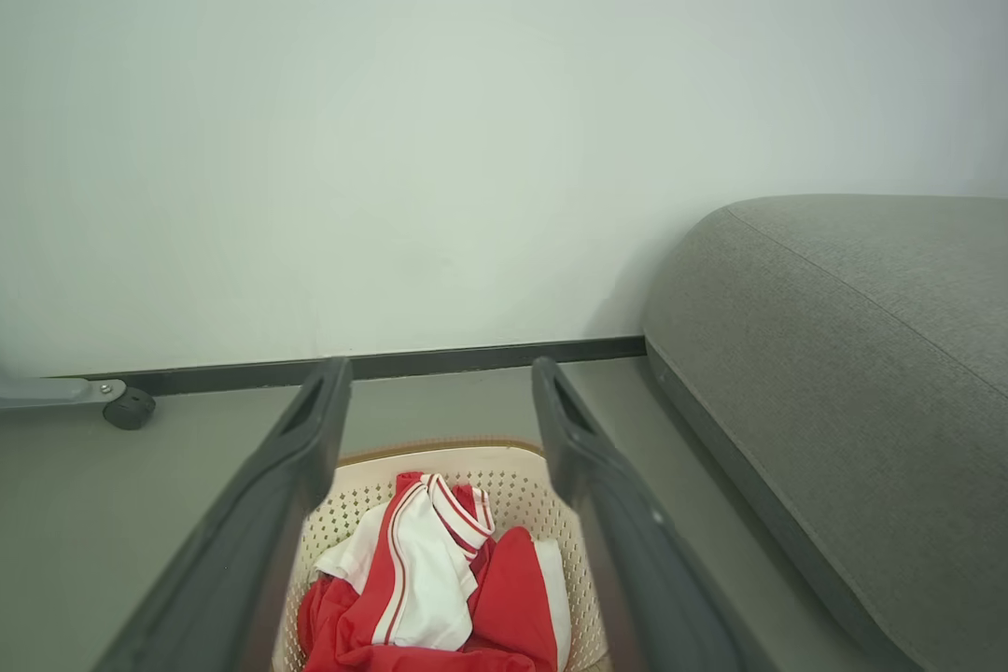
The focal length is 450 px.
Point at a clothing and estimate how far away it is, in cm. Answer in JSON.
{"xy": [433, 598], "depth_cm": 39.4}
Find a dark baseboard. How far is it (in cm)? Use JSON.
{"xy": [275, 374], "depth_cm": 70.6}
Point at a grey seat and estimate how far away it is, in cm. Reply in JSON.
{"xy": [840, 314], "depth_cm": 42.7}
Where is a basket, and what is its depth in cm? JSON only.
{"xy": [496, 465], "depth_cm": 49.1}
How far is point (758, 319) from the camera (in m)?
0.50
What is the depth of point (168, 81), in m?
0.45
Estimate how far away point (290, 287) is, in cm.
62.3
